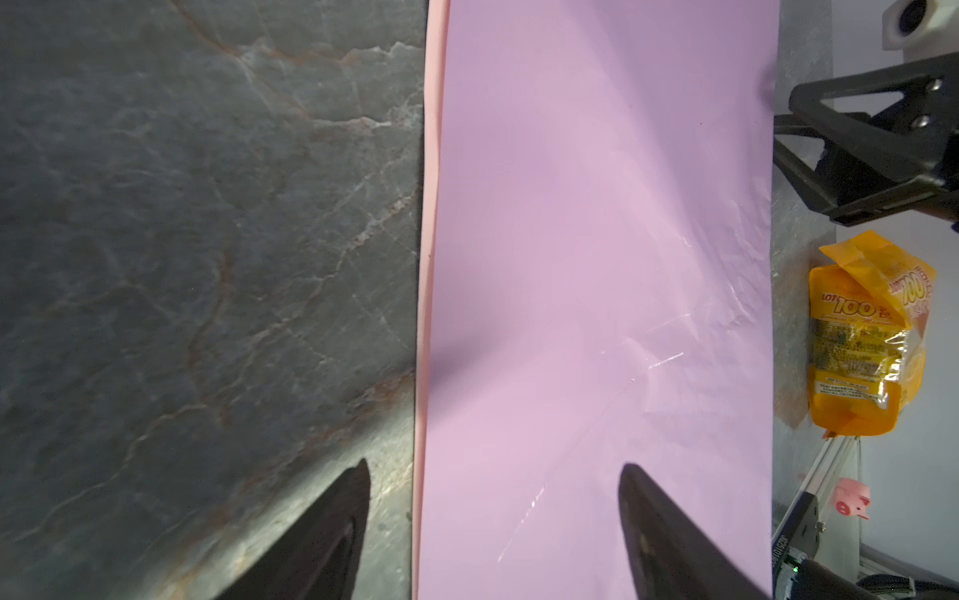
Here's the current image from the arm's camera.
In the camera view, is neither 'the gripper is left of the yellow packet near (870, 294)' nor 'the yellow packet near (870, 294) is right of the gripper' false?
Yes.

From which side should air be blown at the yellow packet near (870, 294) to move it away from the photo's middle, right or left?
Left.

